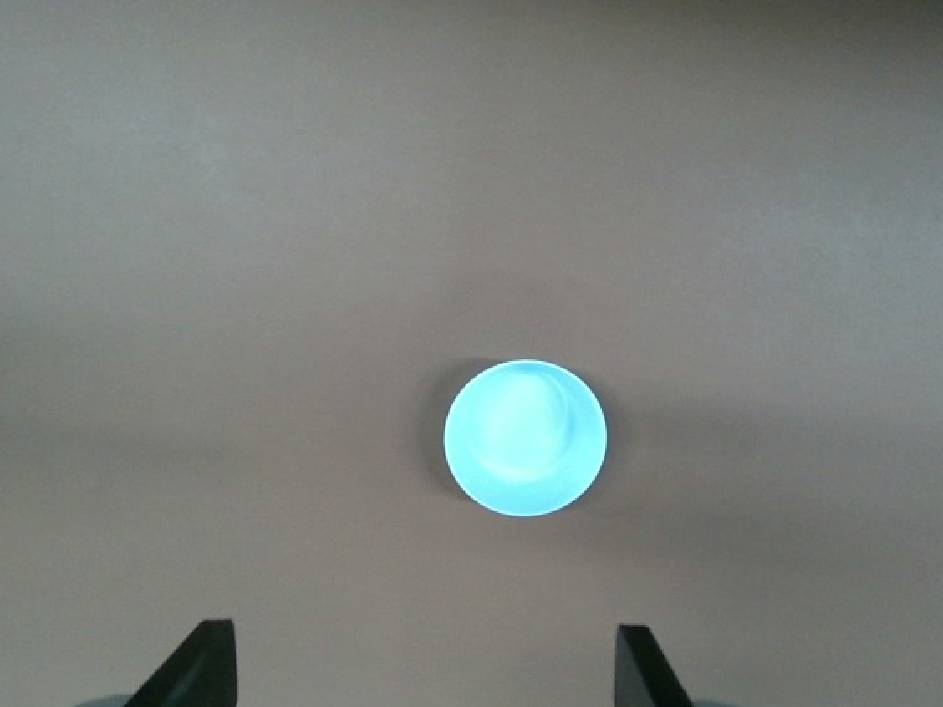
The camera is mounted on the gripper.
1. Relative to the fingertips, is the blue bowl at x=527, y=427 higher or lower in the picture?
higher
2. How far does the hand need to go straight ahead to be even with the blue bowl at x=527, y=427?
0.356 metres
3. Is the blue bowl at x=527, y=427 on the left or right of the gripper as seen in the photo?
right
